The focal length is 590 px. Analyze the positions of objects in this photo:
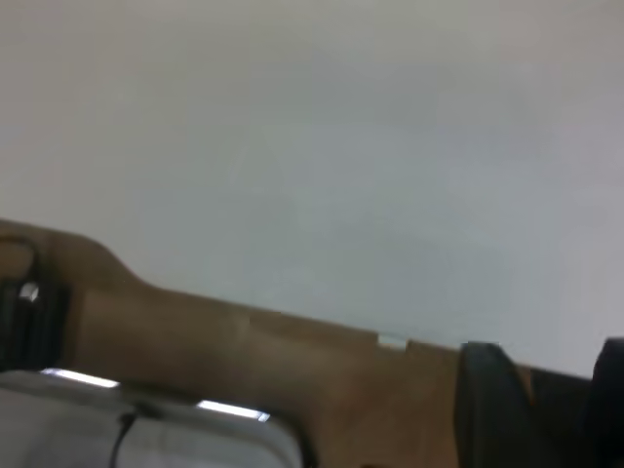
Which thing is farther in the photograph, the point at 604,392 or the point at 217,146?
the point at 217,146

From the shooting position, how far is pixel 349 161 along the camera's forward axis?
42.2 cm

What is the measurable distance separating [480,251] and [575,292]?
0.225ft

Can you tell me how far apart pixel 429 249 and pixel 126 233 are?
212 millimetres

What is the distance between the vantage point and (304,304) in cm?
40.7

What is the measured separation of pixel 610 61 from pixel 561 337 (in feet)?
0.658

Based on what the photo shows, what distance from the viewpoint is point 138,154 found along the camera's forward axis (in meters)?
0.427

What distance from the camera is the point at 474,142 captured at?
0.421 m

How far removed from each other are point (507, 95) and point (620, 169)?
0.305 feet

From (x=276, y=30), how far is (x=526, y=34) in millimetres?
181

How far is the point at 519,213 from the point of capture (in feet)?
1.356

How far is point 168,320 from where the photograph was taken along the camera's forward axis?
56.1 cm

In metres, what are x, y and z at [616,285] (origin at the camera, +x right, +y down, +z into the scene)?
(0.209, 0.031, 0.404)

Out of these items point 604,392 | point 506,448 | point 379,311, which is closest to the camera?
point 506,448

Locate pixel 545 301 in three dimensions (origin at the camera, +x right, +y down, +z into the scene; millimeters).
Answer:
(161, 42, 404)

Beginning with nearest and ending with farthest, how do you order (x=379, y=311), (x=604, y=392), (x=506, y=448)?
(x=506, y=448) < (x=604, y=392) < (x=379, y=311)

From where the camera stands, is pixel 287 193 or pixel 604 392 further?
pixel 287 193

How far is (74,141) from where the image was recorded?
42.9cm

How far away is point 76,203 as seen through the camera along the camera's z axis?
0.422 meters

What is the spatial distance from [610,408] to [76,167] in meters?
0.390

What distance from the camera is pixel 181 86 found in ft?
1.421

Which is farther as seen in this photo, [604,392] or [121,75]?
[121,75]

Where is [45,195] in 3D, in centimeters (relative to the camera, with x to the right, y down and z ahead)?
(-18.5, -3.1, 42.4)
